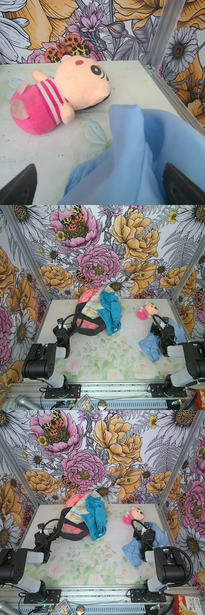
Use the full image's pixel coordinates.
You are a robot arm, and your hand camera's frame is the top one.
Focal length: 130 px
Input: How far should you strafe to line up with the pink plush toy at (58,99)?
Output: 6.5 centimetres left.
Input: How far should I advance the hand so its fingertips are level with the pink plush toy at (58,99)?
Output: 12.3 centimetres.
